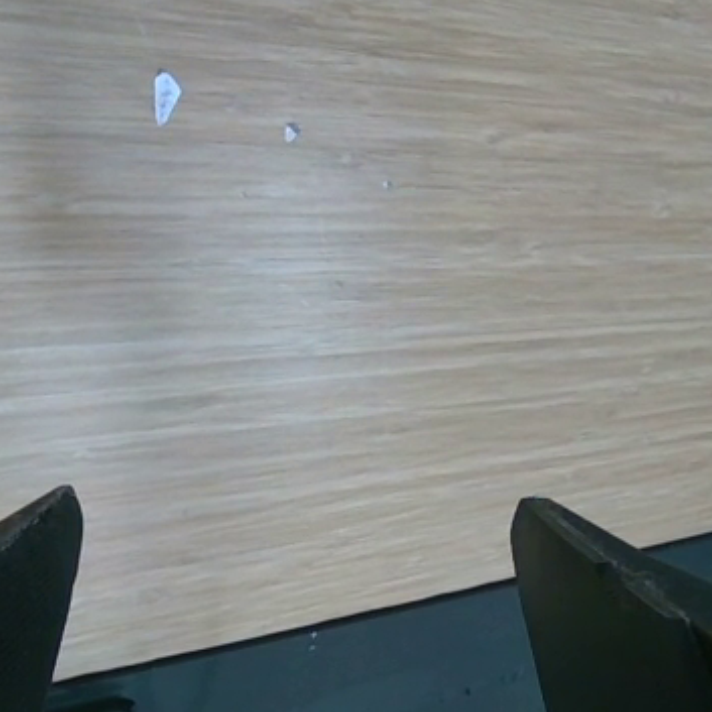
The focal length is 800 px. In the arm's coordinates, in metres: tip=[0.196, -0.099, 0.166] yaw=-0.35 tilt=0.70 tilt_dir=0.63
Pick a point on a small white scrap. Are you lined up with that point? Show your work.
Small white scrap: at (168, 91)
Spot straight below the gripper: (122, 331)
Error right in the image ≈ 0.020 m
Error up in the image ≈ 0.081 m
Image right, in the arm's axes = (cos(yaw), sin(yaw)) = (cos(-0.35), sin(-0.35)) = (0.939, -0.343)
Image up, in the arm's axes = (-sin(yaw), cos(yaw)) = (0.343, 0.939)
Move = error right · image right + error up · image up = 0.020 · (0.939, -0.343) + 0.081 · (0.343, 0.939) = (0.047, 0.069) m
Target = tip + move = (0.196, -0.099) + (0.047, 0.069) = (0.243, -0.030) m
Length of the move = √(0.047² + 0.069²) = 0.083 m
Lined up (within 0.02 m)? 0.083 ≥ 0.02, so no
